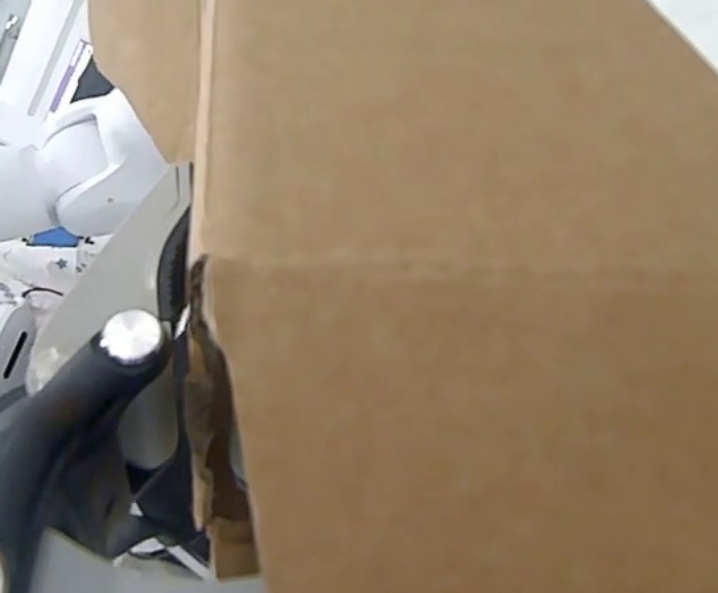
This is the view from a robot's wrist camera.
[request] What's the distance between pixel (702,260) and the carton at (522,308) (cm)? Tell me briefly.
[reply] Pixel (702,260) and the carton at (522,308) are 2.3 cm apart.
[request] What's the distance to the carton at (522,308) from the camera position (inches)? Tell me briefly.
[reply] In camera coordinates, the carton at (522,308) has a depth of 2.8 in.
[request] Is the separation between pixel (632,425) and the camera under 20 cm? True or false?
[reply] true
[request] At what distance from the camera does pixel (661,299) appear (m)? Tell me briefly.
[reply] The distance between the lens and pixel (661,299) is 0.074 m.
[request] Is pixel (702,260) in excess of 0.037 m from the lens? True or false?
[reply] true
